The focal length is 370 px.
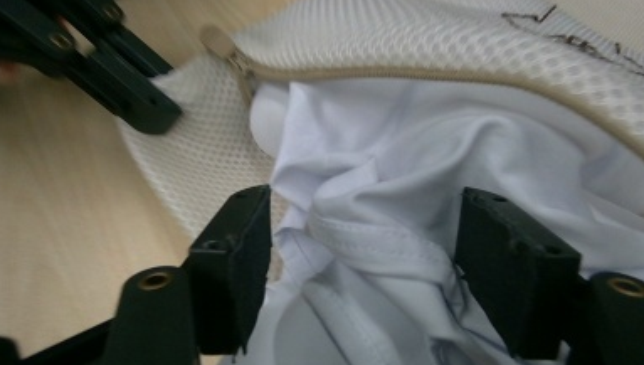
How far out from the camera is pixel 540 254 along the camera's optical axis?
65 millimetres

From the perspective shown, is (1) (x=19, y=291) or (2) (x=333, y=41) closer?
(2) (x=333, y=41)

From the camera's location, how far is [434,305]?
0.10 metres

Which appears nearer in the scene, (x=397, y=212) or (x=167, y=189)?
(x=397, y=212)

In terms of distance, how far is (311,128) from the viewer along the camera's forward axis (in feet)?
0.42

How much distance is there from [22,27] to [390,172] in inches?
5.39

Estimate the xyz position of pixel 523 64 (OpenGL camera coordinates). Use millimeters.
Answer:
(47, 27, -84)

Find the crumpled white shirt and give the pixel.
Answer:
(394, 185)

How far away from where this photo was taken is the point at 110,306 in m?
0.16

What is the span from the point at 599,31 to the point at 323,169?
0.23m

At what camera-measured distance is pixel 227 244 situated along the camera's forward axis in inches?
2.72

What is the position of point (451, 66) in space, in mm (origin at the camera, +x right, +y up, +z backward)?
(33, 30, -92)

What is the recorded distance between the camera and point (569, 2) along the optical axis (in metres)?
0.25

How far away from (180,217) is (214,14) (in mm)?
161

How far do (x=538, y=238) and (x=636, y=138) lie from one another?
0.101 ft

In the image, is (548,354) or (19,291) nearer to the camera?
(548,354)

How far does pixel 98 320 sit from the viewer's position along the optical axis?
0.16m

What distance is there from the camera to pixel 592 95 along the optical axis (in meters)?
0.08
